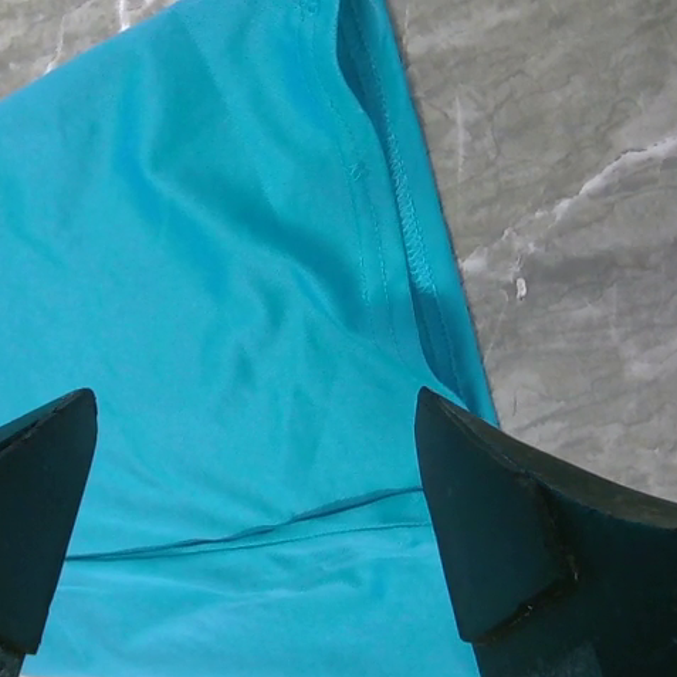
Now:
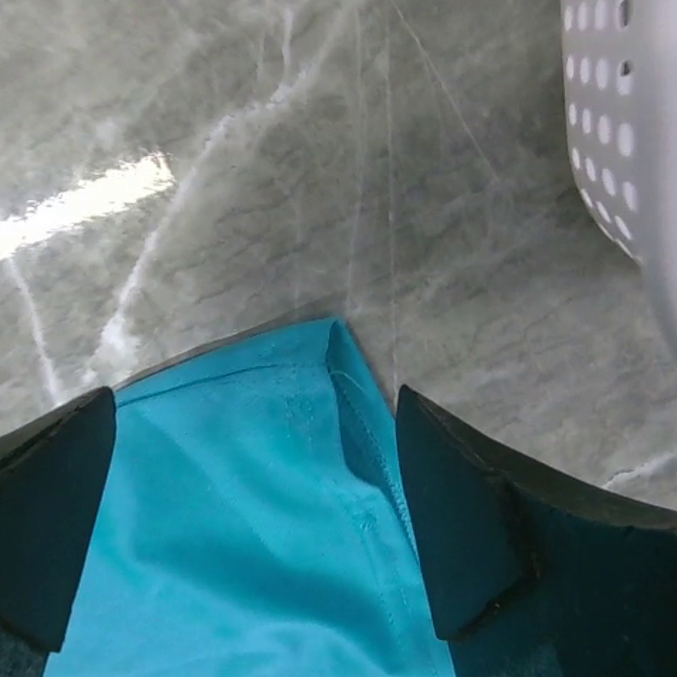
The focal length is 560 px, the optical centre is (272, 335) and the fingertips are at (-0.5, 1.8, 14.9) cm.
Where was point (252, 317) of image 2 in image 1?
out of view
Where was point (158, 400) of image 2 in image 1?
[197, 4]
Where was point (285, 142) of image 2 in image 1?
out of view
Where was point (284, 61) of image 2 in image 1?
out of view
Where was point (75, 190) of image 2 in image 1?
out of view
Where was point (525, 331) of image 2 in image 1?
out of view
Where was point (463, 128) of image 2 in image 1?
out of view
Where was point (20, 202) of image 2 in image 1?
out of view
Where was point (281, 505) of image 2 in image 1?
[285, 149]
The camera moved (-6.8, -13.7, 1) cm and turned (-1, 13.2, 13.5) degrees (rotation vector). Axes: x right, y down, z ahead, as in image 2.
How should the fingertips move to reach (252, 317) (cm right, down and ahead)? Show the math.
In image 1: out of view, so can't triangulate
Estimated depth ~ 18.3 cm
Right of the camera = (x - centre x) * depth / focal length = (252 - 272) * 18.3 / 560 = -0.7 cm
Down from the camera = (y - centre y) * depth / focal length = (317 - 335) * 18.3 / 560 = -0.6 cm
From the fingertips = (right, down, depth) - fingertips = (-0.7, -0.6, 18.3) - (-0.5, 1.8, 14.9) = (-0.2, -2.4, 3.4) cm
Between the fingers? no
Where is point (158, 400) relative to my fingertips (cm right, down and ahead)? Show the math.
In image 1: (197, 4)
Lens distortion: small
Without the rotation = (197, 4) rotated by (1, -13.2, -13.5) degrees = (-27, 9)
Disparity in y = 9 - 400 = -391 px
Pixels from centre = 9 - 335 = -326 px
Depth = (focal length * move down - pixels from centre * move ahead) / disparity = (560 * (-13.7) - (-326) * 1) / (-391) = (-7672 - (-326)) / (-391) = -7346 / (-391) = 18.8 cm
Right of the camera = (x - centre x) * depth / focal length = (158 - 272) * 18.8 / 560 = -3.8 cm
Down from the camera = (y - centre y) * depth / focal length = (400 - 335) * 18.8 / 560 = 2.2 cm
From the fingertips = (right, down, depth) - fingertips = (-3.8, 2.2, 18.8) - (-0.5, 1.8, 14.9) = (-3.3, 0.4, 3.9) cm
Between the fingers? no
